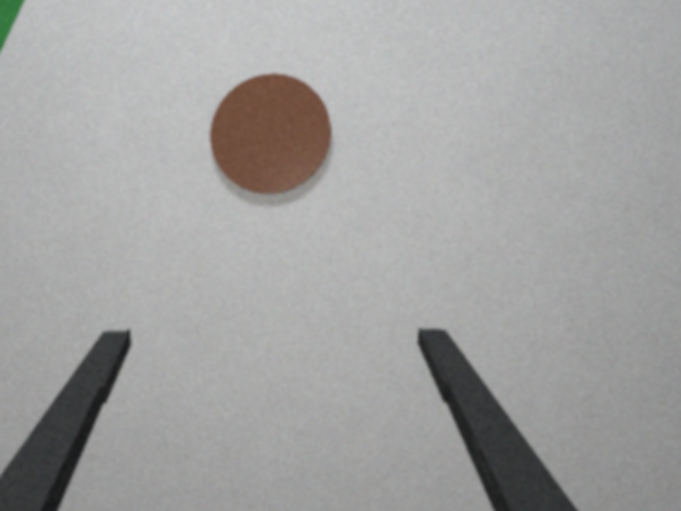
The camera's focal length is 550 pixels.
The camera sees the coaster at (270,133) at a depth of 0.406 meters.
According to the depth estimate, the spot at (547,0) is 0.408 meters from the camera.
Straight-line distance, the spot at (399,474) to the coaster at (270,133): 0.260 meters.
